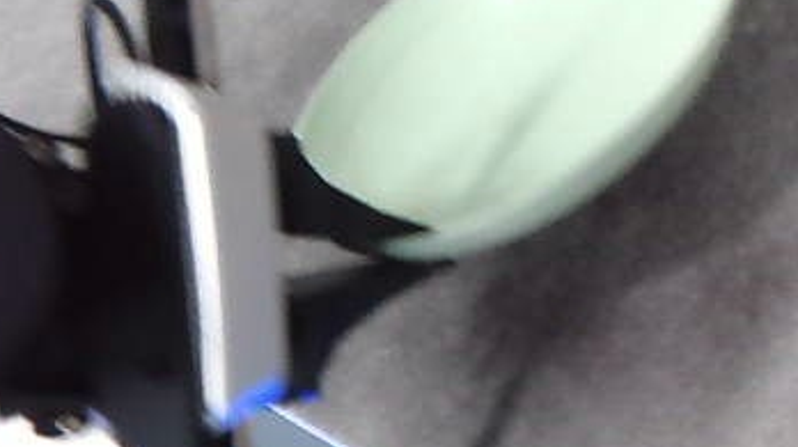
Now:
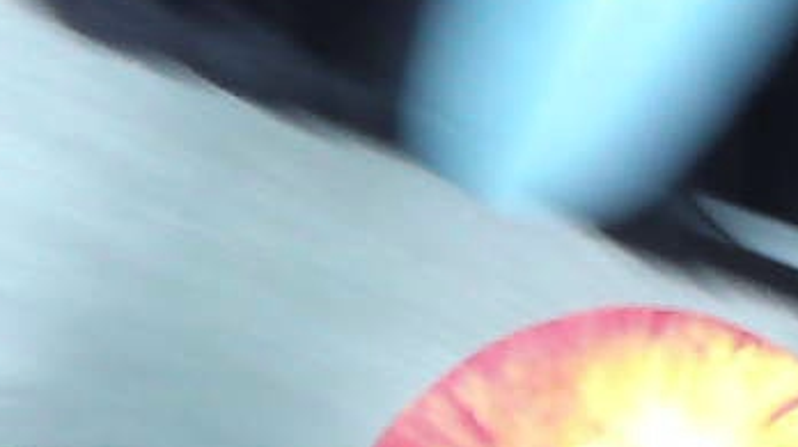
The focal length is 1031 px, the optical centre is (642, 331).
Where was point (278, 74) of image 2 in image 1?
out of view
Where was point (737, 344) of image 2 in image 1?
out of view
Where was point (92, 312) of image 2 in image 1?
out of view
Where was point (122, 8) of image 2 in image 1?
out of view
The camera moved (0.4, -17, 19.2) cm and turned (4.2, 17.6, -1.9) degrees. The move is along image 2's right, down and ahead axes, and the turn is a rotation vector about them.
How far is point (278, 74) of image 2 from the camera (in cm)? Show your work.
Match in image 1: out of view, so can't triangulate
Depth ≈ 27.5 cm
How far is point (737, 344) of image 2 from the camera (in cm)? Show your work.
Match in image 1: out of view, so can't triangulate
Depth ≈ 11.4 cm
